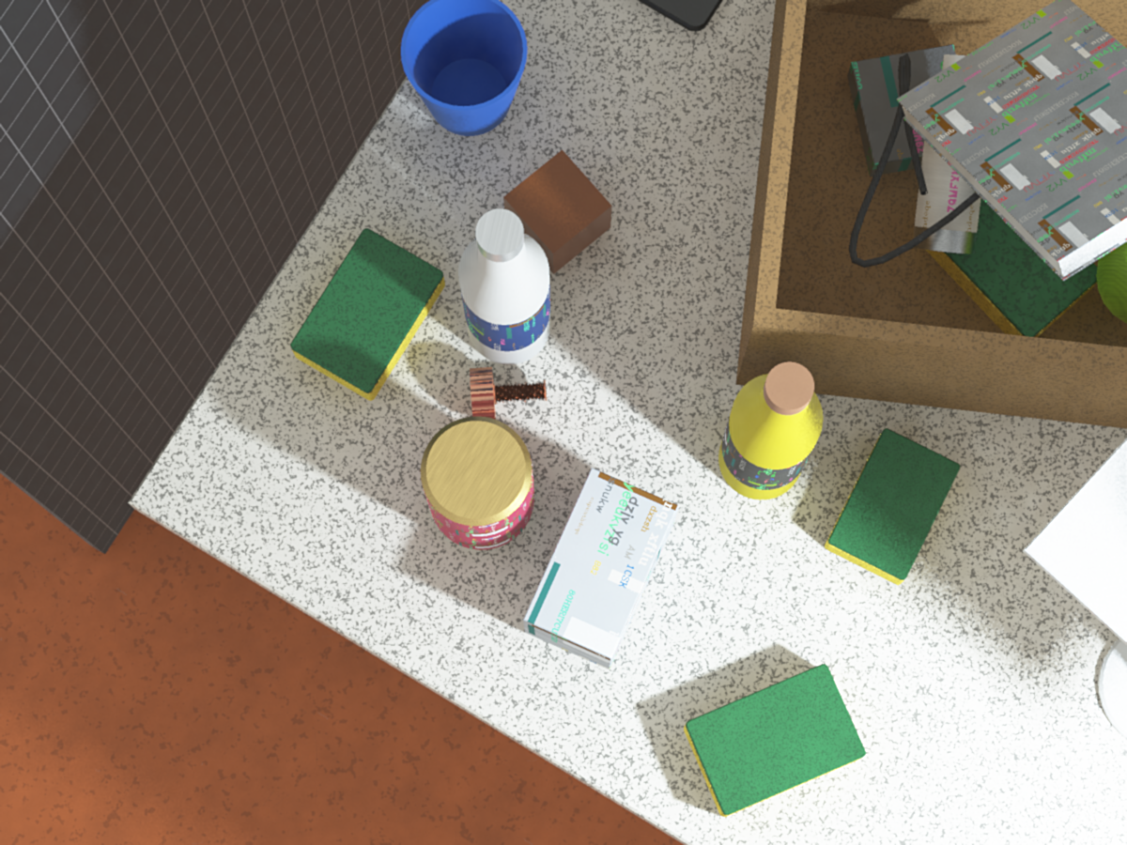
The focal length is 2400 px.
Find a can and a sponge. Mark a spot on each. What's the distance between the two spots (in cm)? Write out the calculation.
Can: pixel (478, 483), depth ≈ 158.1 cm
Sponge: pixel (892, 506), depth ≈ 165.7 cm
Gap across the image ≈ 28.4 cm
Depth gap = 165.7 − 158.1 = 7.6 cm
Distance = √(gap across the image² + depth gap²) = √(28.4² + 7.6²) = 29.4 cm
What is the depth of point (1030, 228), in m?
1.510
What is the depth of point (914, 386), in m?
1.650
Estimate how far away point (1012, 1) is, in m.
1.704
